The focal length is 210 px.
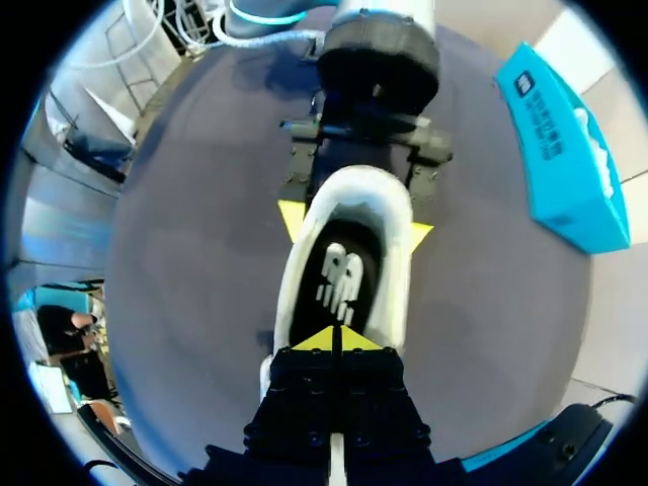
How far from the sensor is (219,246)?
0.20m

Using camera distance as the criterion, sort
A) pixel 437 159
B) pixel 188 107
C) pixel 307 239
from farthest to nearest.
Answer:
1. pixel 188 107
2. pixel 437 159
3. pixel 307 239

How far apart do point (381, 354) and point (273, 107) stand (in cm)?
28.5

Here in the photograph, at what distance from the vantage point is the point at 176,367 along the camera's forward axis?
0.595ft

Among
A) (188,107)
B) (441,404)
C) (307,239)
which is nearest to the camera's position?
(307,239)

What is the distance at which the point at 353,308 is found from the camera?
15.9 cm

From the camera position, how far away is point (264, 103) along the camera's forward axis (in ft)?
0.73

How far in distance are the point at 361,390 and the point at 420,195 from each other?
0.13 meters

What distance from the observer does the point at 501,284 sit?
0.20m

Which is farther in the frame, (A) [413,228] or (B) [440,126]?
(B) [440,126]

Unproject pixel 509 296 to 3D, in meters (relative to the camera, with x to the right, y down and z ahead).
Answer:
(0.219, 0.060, 0.202)

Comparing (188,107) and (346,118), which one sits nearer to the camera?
(346,118)

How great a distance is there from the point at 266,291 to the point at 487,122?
1.301 ft

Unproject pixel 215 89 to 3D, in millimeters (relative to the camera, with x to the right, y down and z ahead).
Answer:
(-197, -256, 227)

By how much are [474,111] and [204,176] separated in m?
0.40

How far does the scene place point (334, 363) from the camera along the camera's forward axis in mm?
78

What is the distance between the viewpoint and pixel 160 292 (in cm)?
19.2

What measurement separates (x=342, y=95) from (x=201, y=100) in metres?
0.28

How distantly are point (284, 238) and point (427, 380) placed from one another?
0.715ft

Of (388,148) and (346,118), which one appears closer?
(346,118)

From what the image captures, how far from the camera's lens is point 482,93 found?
24.4 centimetres

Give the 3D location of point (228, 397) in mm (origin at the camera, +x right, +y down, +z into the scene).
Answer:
(-128, 173, 181)

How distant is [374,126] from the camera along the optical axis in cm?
12.9
